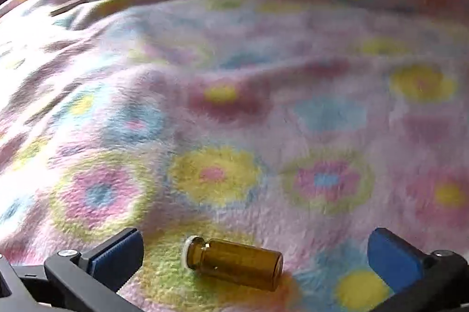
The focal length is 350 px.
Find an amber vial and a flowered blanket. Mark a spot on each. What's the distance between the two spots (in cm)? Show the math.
Amber vial: at (241, 264), depth ~ 17.2 cm
Flowered blanket: at (297, 100), depth ~ 26.6 cm
Gap in the image plane ~ 10.5 cm
Depth gap = 26.6 - 17.2 = 9.4 cm
Distance = sqrt(gap in the image plane**2 + depth gap**2) = sqrt(10.5**2 + 9.4**2) = 14.1 cm
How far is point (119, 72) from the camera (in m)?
0.297
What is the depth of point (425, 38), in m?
0.339
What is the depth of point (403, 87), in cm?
26.7
